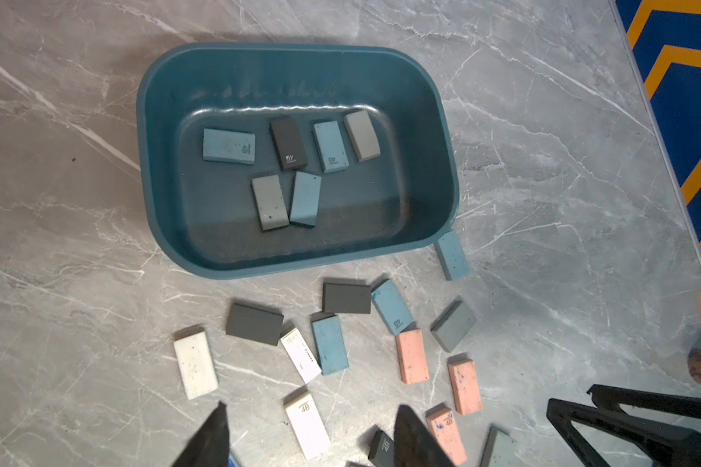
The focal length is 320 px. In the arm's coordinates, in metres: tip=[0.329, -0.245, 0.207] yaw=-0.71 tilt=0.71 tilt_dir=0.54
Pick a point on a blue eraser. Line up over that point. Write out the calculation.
Blue eraser: at (451, 255)
Where the gripper would land: (256, 350)
Offset right in the image ≈ 0.194 m
Offset up in the image ≈ 0.085 m
Image right, in the arm's axes = (cos(yaw), sin(yaw)) = (cos(-0.71), sin(-0.71)) = (0.758, -0.652)
Image up, in the arm's axes = (-sin(yaw), cos(yaw)) = (0.652, 0.758)
Move = offset right · image right + offset up · image up = 0.194 · (0.758, -0.652) + 0.085 · (0.652, 0.758) = (0.202, -0.062) m
Target = tip + move = (0.329, -0.245) + (0.202, -0.062) = (0.531, -0.307) m
Distance to move = √(0.202² + (-0.062)²) = 0.211 m
Lined up before the move (within 0.02 m)? 0.211 ≥ 0.02, so no
